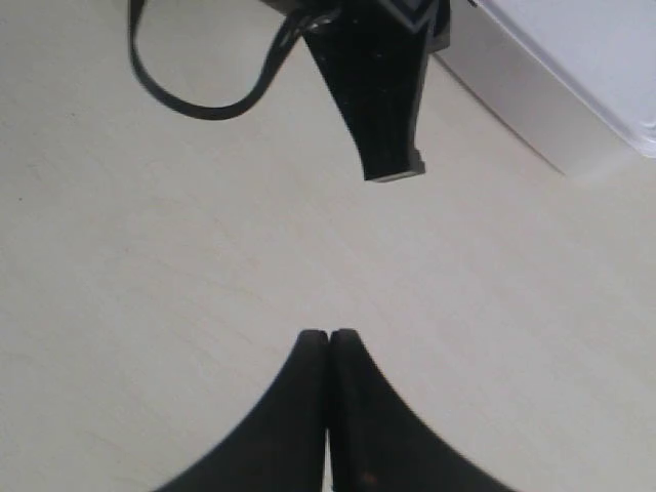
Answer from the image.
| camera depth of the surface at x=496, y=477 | 0.26 m |
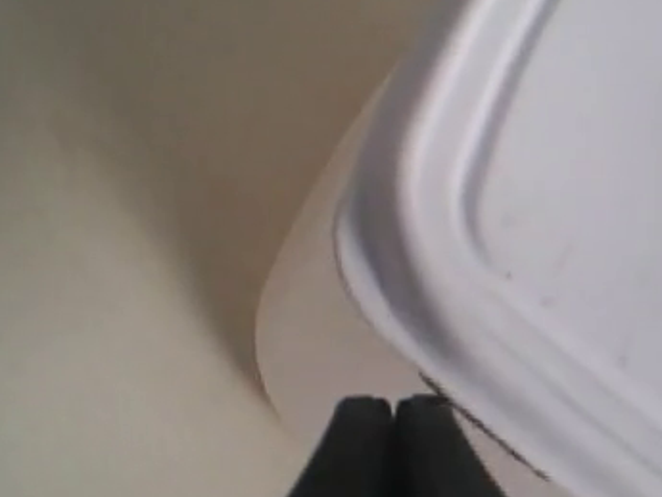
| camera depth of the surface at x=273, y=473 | 0.17 m |
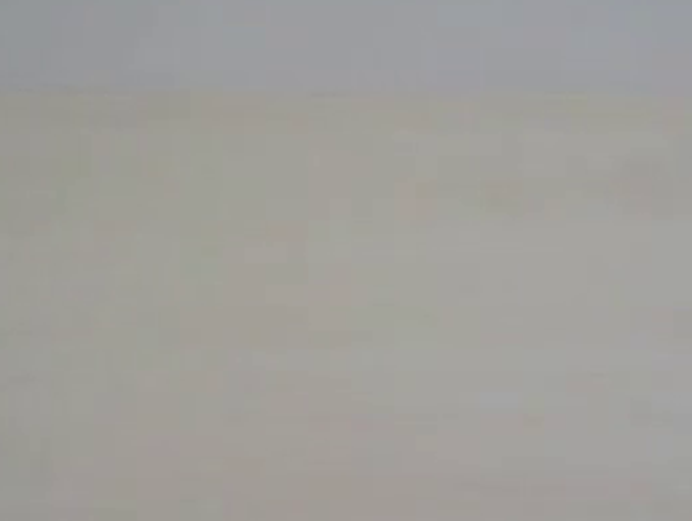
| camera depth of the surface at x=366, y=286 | 0.54 m |
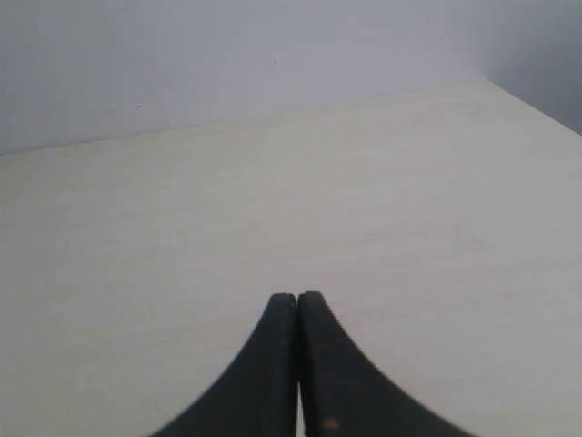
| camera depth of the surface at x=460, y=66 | 0.70 m |
